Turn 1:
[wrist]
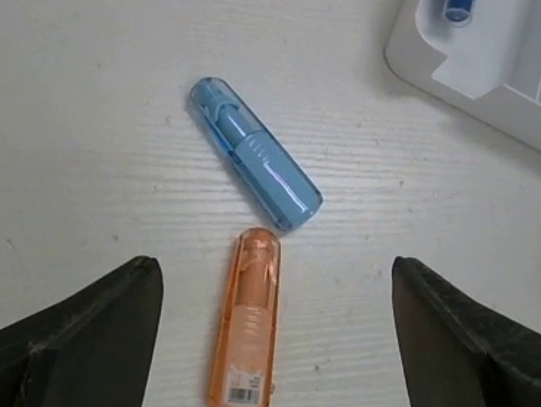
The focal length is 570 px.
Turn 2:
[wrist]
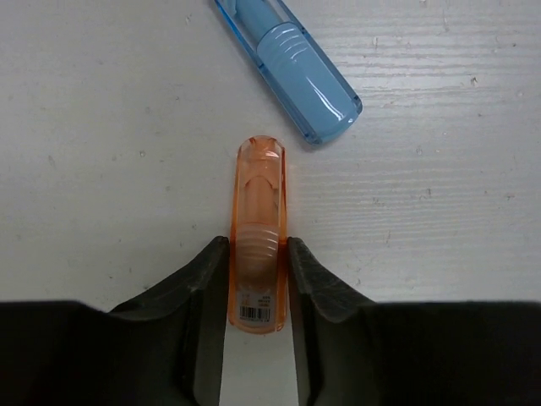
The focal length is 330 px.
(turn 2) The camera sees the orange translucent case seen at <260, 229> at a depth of 5 in.
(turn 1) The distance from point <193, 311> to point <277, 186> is 3 in.
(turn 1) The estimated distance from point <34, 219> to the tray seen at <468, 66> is 10 in.
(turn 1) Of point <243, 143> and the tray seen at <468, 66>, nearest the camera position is point <243, 143>.
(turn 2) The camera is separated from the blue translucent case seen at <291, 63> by 5 in.
